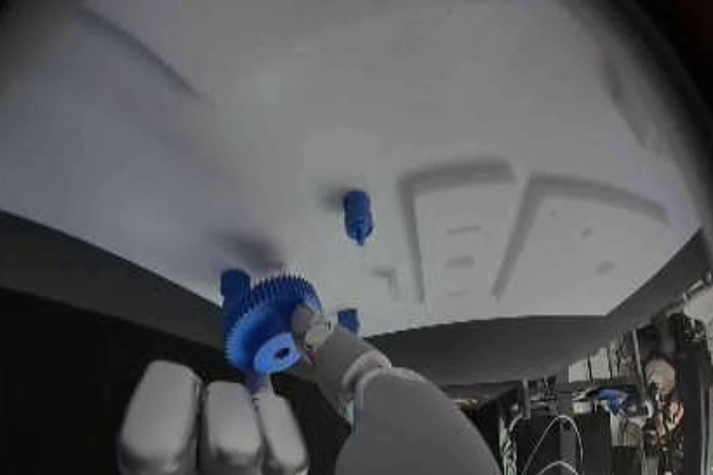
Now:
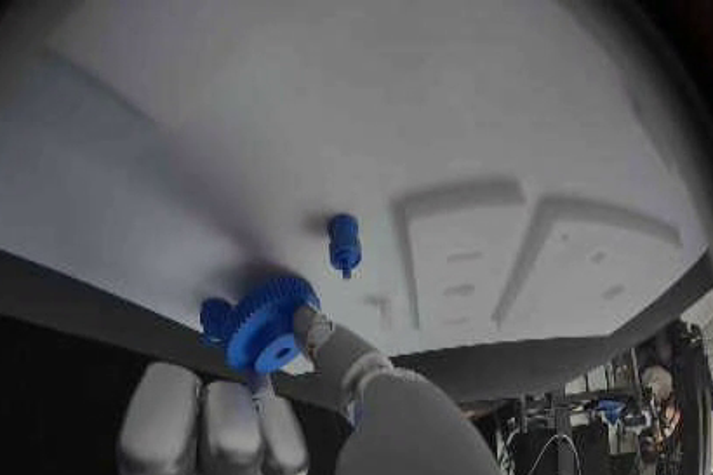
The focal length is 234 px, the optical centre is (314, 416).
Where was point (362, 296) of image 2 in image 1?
[370, 269]
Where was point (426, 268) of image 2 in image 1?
[430, 240]
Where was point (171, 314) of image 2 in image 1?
[185, 282]
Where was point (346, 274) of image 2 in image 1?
[360, 242]
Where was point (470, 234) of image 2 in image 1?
[468, 208]
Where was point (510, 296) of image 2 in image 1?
[508, 270]
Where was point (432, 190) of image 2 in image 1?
[434, 170]
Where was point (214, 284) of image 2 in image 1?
[234, 253]
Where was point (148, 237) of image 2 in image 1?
[176, 206]
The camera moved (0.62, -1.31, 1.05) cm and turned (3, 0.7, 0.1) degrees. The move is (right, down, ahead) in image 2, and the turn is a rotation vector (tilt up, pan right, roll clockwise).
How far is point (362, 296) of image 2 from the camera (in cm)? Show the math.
Match in image 1: (370, 269)
Lens distortion: too large to triangulate
Depth by eye ≈ 14.1 cm
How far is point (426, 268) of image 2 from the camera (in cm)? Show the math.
Match in image 1: (430, 240)
Lens distortion: too large to triangulate
Depth by eye ≈ 10.1 cm
